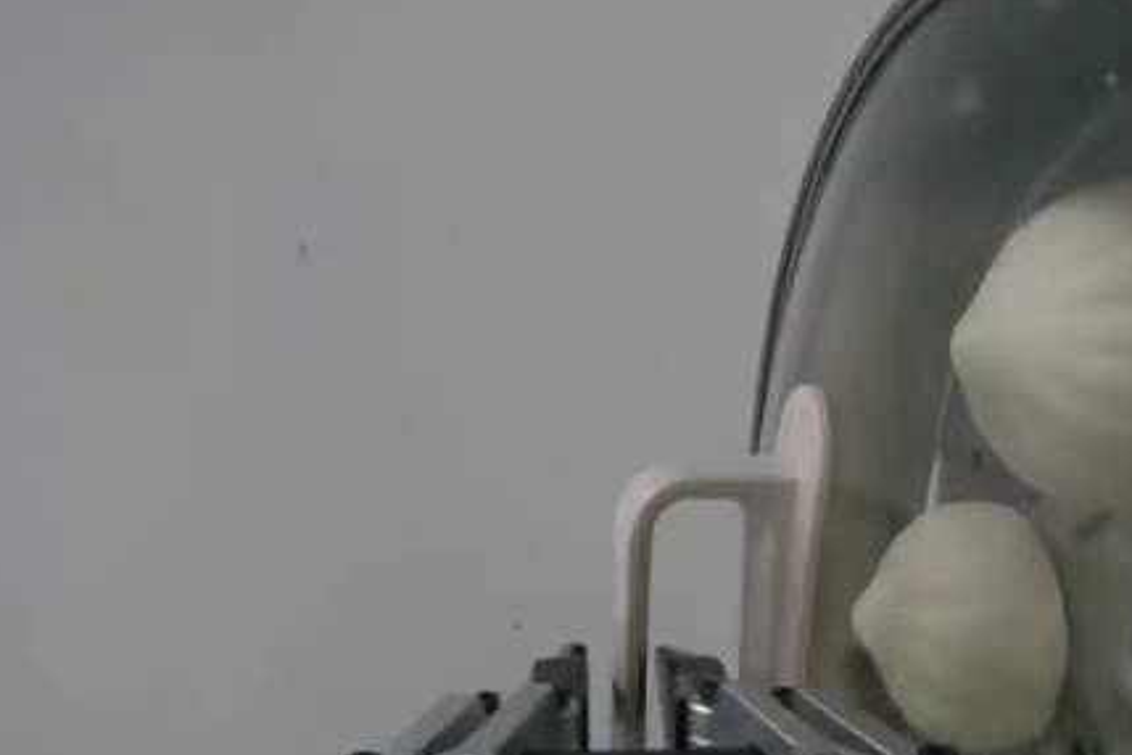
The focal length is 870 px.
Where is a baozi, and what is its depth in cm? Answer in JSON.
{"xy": [961, 624], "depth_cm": 24.7}
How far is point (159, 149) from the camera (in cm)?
52.4
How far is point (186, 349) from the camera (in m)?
0.528
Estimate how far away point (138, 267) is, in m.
0.526
